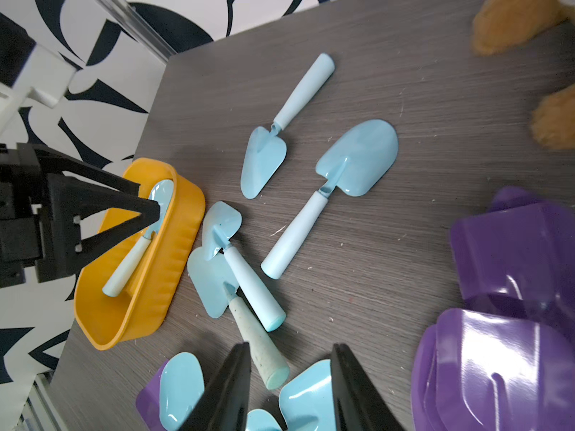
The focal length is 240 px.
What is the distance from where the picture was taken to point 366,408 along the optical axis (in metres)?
0.06

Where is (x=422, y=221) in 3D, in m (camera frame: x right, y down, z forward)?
(0.125, 0.005, 0.219)

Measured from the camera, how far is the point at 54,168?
0.688 ft

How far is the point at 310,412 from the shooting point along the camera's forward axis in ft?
0.72

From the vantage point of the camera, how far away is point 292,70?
1.197ft

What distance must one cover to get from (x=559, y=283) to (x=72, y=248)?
1.069 ft

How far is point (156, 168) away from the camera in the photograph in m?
0.39

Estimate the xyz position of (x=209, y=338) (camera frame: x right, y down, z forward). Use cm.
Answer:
(-9.9, 14.6, 31.1)

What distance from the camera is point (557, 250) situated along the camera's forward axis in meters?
0.15

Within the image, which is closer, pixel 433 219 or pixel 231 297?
pixel 433 219

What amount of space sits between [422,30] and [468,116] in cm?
12.1

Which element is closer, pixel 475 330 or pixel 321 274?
pixel 475 330

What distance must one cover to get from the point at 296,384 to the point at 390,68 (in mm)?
335

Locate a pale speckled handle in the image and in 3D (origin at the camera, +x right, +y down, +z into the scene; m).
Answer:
(260, 347), at (-0.026, 0.119, 0.234)

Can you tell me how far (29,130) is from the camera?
0.46 metres

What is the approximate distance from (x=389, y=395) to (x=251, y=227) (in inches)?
8.76

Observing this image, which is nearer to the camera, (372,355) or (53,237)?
(53,237)

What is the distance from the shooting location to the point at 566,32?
7.88 inches
